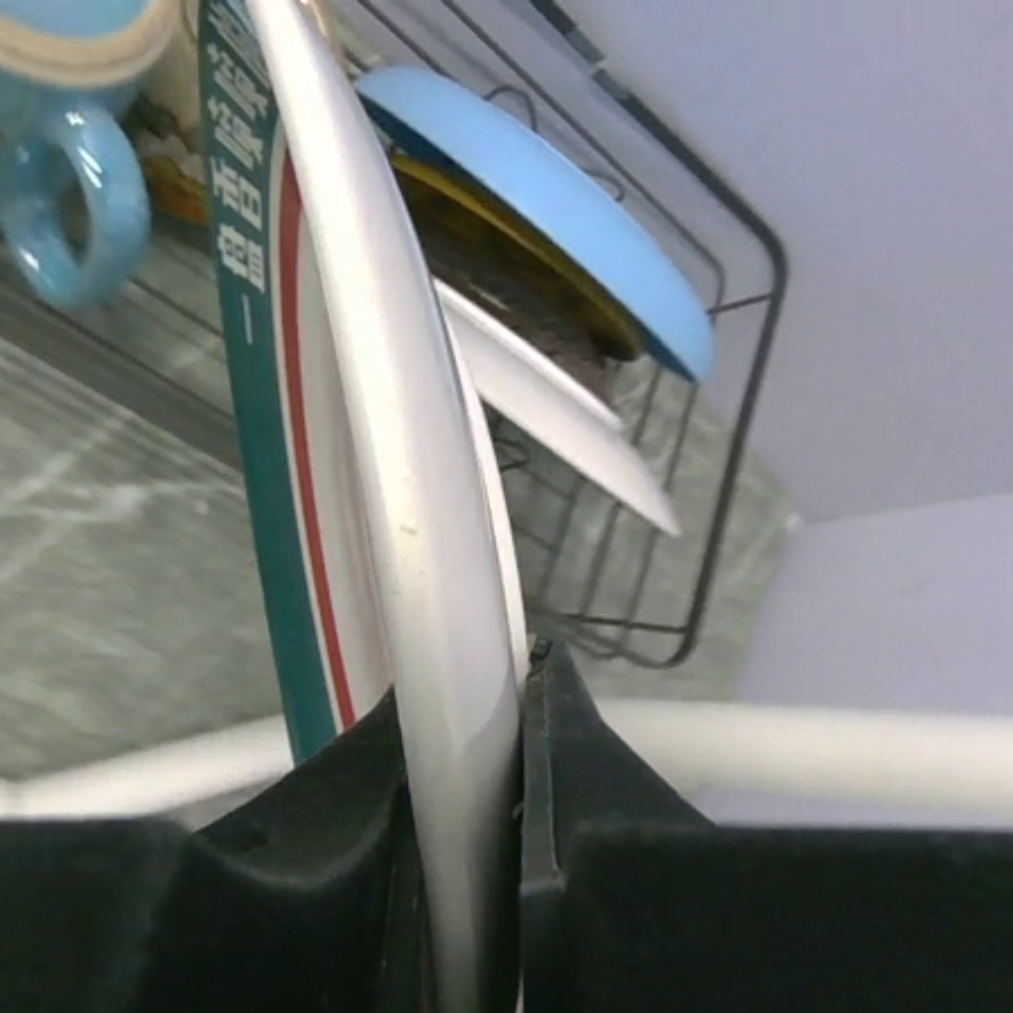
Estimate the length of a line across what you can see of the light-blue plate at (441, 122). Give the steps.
Actual size ≈ 16.7 cm
Edges: (382, 68), (713, 343)
Size in the image = √((713 - 382)² + (343 - 68)²) = 430 px
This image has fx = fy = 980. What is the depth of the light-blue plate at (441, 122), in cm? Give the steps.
Distance from the camera = focal length · actual size / size in the image = 980 · 16.7 / 430 = 38.1 cm
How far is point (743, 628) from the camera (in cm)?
64.6
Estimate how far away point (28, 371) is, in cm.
38.2
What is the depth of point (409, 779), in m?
0.091
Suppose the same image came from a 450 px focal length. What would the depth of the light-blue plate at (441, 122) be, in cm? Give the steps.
Distance from the camera = focal length · actual size / size in the image = 450 · 16.7 / 430 = 17.5 cm
